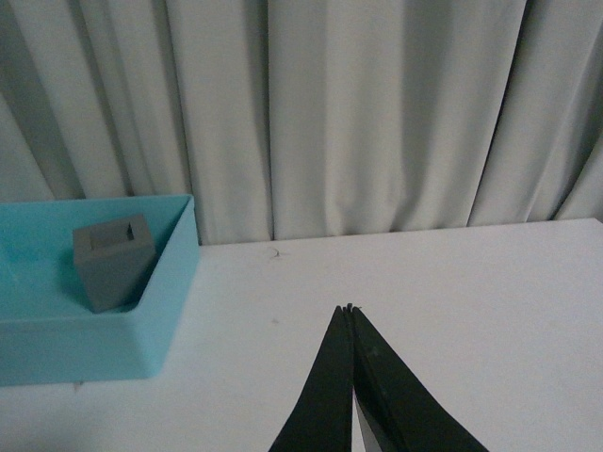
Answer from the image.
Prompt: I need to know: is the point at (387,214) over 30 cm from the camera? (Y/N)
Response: Y

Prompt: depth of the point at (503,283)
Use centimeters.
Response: 50.7 cm

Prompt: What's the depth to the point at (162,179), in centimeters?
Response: 52.3 cm

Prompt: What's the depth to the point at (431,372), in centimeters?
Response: 39.6 cm

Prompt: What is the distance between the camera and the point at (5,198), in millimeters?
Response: 524 mm

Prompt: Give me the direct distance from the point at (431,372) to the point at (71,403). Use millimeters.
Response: 373 mm

